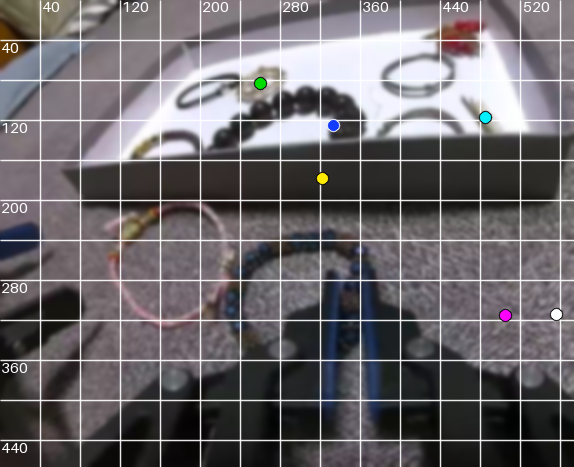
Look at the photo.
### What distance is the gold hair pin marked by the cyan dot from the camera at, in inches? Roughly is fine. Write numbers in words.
Six inches

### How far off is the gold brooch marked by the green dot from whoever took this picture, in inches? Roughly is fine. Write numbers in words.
Ten inches

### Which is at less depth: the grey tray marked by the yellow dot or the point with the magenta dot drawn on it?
The point with the magenta dot drawn on it

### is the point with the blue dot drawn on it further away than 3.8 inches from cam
Yes

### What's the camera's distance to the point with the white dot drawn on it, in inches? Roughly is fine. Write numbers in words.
Three inches

